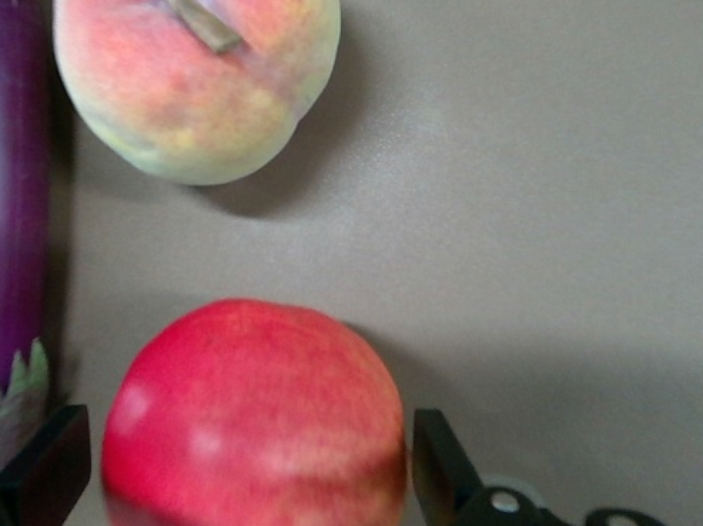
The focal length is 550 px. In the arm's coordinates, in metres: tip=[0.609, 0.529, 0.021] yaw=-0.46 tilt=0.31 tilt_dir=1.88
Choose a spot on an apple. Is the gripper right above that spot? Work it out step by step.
Apple: at (255, 446)
Going straight down, the gripper lands at: (256, 421)
Error right in the image: about 0.013 m
Error up in the image: about 0.008 m, after correcting for the viewing angle (in raw pixels, the point is below the landing spot)
Image right, in the arm's axes = (cos(yaw), sin(yaw)) = (cos(-0.46), sin(-0.46)) = (0.896, -0.444)
Image up, in the arm's axes = (-sin(yaw), cos(yaw)) = (0.444, 0.896)
Move = error right * image right + error up * image up = 0.013 * (0.896, -0.444) + 0.008 * (0.444, 0.896) = (0.015, 0.001) m
Goal = tip + move = (0.609, 0.529) + (0.015, 0.001) = (0.624, 0.530) m
Length of the move = sqrt(0.015^2 + 0.001^2) = 0.015 m
Lined up (within 0.02 m)? 0.015 < 0.02, so yes
